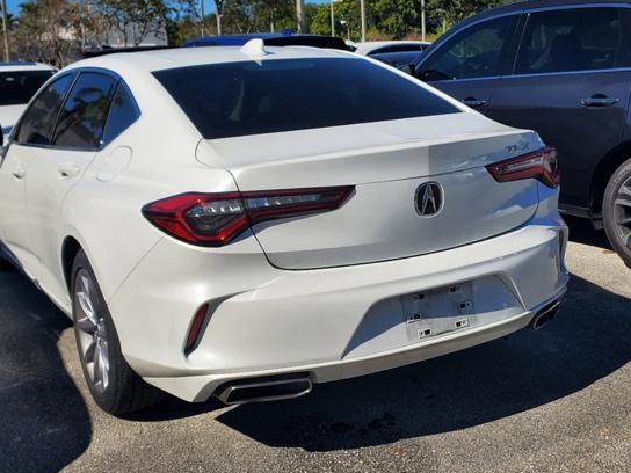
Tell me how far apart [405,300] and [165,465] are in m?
1.15

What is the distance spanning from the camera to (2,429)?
3.34 meters

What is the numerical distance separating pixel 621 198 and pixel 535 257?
7.90 ft

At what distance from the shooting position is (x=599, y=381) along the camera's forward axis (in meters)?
3.62

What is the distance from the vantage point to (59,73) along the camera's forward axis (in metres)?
4.46

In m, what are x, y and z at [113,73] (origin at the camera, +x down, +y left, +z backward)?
(-0.79, 0.98, -3.74)

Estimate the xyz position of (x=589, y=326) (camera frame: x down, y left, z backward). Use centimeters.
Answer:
(49, -151, -430)

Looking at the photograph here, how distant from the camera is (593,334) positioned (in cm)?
419

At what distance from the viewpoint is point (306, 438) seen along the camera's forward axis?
322 cm

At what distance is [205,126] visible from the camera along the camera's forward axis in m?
3.10

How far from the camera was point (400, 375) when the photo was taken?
379 cm

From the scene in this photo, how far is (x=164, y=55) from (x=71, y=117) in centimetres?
60

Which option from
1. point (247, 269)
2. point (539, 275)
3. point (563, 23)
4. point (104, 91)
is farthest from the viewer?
point (563, 23)

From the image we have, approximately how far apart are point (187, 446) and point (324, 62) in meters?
2.00

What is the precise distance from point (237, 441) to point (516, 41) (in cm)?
404

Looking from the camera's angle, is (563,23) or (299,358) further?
(563,23)

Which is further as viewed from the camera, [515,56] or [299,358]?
[515,56]

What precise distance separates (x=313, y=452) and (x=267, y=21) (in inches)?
1197

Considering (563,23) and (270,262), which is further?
(563,23)

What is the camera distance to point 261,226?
268 centimetres

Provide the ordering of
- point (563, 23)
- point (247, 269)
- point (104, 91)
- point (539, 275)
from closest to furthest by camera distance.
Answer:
point (247, 269)
point (539, 275)
point (104, 91)
point (563, 23)

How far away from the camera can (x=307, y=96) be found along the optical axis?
11.6 feet

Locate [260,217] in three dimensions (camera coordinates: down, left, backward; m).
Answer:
(-0.07, 0.19, -2.67)
